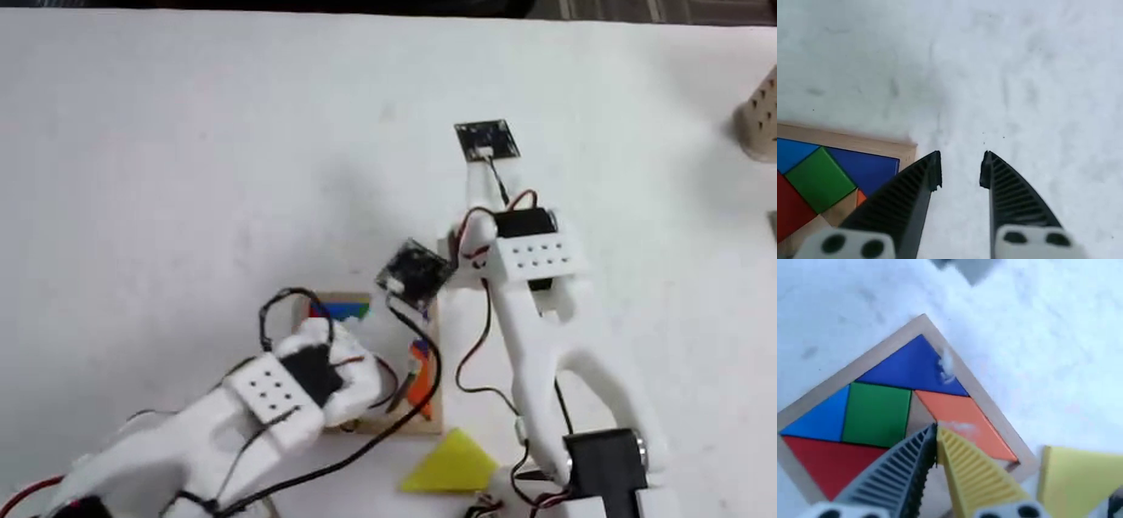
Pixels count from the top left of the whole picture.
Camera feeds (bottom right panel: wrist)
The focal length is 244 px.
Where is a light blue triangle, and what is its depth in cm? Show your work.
Position in the image: (823, 417)
Endpoints: (814, 408), (836, 441)
Size in the image = sqrt((836 - 814)**2 + (441 - 408)**2) = 40 px
True size ~ 2.4 cm
Distance = focal length * true size / size in the image = 244 * 2.4 / 40 = 14.6 cm
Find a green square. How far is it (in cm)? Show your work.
Position in the image: (877, 415)
Endpoints: (846, 411), (907, 420)
Size in the image = sqrt((907 - 846)**2 + (420 - 411)**2) = 62 px
True size ~ 3.7 cm
Distance = focal length * true size / size in the image = 244 * 3.7 / 62 = 14.6 cm
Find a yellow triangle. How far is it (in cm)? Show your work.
Position in the image: (1077, 480)
Endpoints: (1039, 480), (1116, 489)
Size in the image = sqrt((1116 - 1039)**2 + (489 - 480)**2) = 78 px
True size ~ 5.2 cm
Distance = focal length * true size / size in the image = 244 * 5.2 / 78 = 16.3 cm
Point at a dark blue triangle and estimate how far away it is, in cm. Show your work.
Position in the image: (915, 369)
Endpoints: (912, 389), (918, 335)
Size in the image = sqrt((918 - 912)**2 + (389 - 335)**2) = 54 px
True size ~ 3.4 cm
Distance = focal length * true size / size in the image = 244 * 3.4 / 54 = 15.4 cm
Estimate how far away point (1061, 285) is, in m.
0.168
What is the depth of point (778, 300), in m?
0.157
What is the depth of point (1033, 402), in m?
0.164
